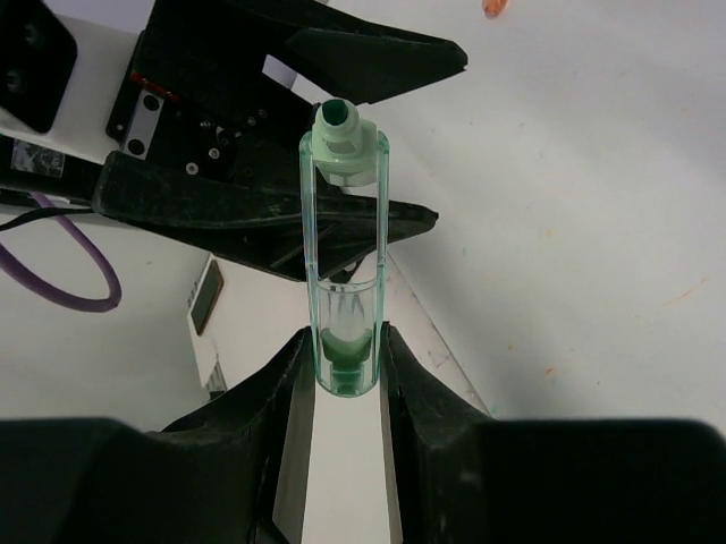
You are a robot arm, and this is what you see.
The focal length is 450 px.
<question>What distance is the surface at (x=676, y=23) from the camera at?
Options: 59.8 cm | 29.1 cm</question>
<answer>29.1 cm</answer>
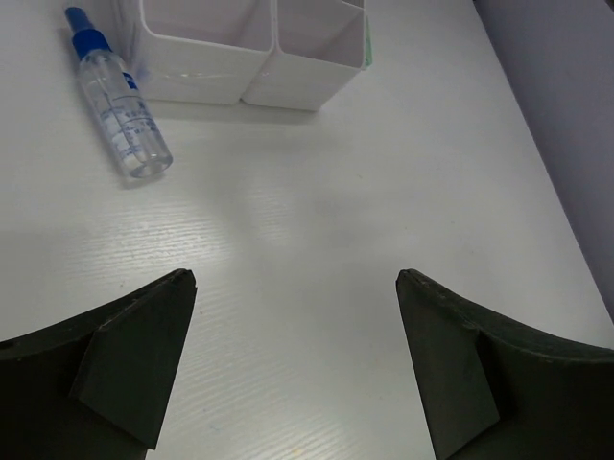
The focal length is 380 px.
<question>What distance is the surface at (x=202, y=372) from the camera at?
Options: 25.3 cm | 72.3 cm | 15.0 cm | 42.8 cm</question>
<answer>25.3 cm</answer>
